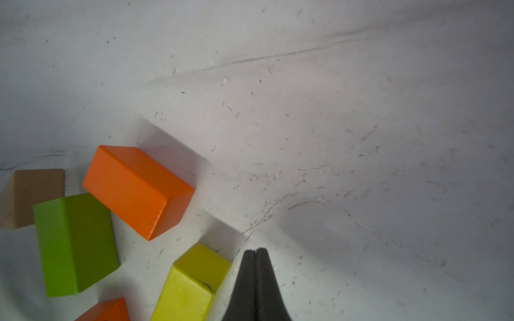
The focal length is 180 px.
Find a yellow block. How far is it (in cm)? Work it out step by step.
Pixel: (199, 271)
Opposite edges: (167, 278), (212, 300)
Size in the image = sqrt((212 - 167)^2 + (300 - 278)^2) = 50 px
Physical size: about 3.0 cm
Distance from the camera = focal length * physical size / size in the image = 180 * 3.0 / 50 = 10.8 cm
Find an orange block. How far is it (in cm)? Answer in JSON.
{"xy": [127, 181], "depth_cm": 11.2}
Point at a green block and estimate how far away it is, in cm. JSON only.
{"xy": [74, 225], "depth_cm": 12.3}
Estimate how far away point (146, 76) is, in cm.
14.1
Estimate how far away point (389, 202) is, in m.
0.107
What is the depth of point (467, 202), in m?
0.099
